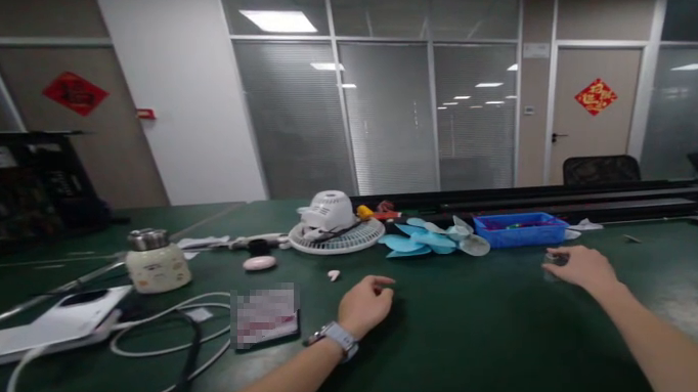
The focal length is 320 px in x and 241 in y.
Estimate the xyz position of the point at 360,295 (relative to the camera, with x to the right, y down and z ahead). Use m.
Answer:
(0.018, 0.181, 0.450)

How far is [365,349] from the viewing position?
395 millimetres

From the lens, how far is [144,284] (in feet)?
2.132

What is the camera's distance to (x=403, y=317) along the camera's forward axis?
1.456 feet

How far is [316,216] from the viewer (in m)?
0.727

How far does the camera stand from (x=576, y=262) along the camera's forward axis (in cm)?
38.8

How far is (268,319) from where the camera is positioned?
1.517ft

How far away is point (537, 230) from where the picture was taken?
2.074 ft

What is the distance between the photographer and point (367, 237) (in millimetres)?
751

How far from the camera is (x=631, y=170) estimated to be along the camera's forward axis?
4.615 feet

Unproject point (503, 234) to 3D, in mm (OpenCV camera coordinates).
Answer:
(338, 117, 652)

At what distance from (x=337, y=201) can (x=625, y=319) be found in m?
0.590

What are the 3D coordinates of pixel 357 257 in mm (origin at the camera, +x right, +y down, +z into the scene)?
(23, 182, 728)
